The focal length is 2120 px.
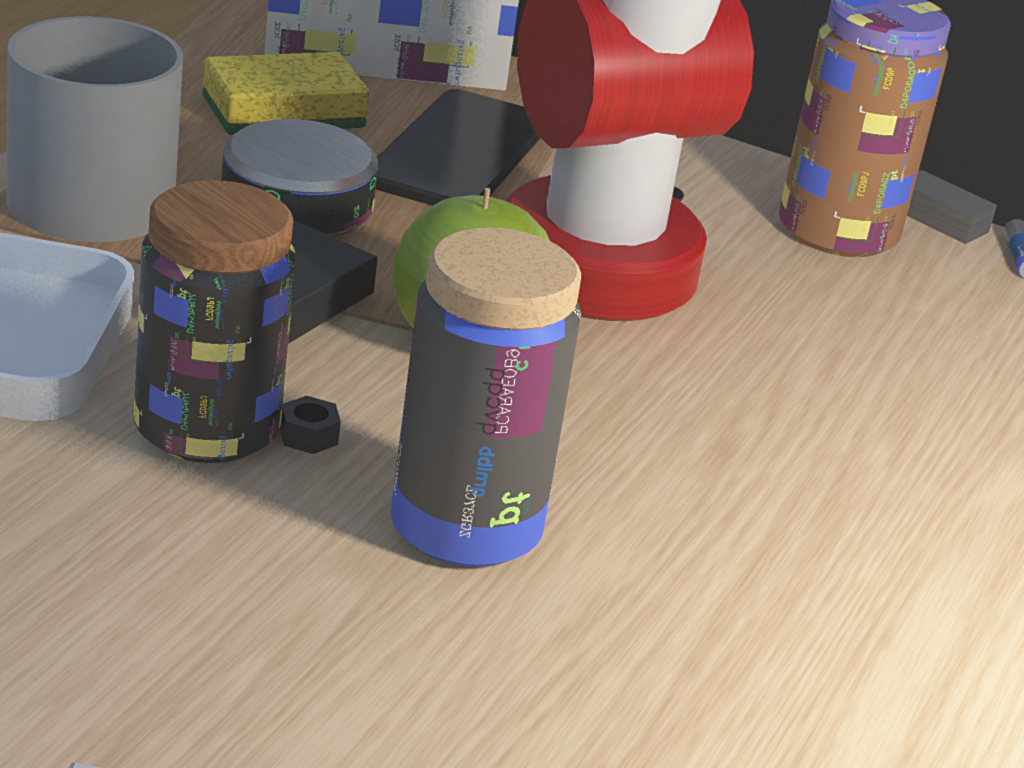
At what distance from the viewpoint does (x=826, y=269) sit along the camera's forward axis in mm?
1204

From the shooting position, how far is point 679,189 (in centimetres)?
126.2

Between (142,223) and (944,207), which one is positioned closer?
(142,223)

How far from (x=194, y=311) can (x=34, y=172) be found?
0.231 m

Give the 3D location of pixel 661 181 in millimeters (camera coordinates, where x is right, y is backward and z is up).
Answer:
(78, -1109, 106)

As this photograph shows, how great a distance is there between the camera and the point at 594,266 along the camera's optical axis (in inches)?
43.32

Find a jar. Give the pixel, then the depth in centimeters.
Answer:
(213, 320), 91.3 centimeters

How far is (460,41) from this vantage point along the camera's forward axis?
52.34 inches

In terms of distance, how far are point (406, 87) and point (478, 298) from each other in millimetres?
513

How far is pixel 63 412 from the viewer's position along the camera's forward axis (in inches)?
38.35

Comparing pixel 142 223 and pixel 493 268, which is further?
pixel 142 223

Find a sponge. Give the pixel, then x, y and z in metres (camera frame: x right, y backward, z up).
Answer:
[284,90], at (-0.134, -1.244, 0.173)

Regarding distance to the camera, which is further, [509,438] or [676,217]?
[676,217]

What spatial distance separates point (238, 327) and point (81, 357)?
0.338 feet

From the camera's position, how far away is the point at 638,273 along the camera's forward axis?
1.103 m

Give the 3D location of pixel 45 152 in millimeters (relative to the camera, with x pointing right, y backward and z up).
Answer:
(-240, -1089, 119)

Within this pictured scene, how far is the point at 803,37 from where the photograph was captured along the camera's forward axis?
5.369 ft

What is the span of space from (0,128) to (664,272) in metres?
2.191

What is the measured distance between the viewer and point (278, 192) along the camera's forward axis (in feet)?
3.696
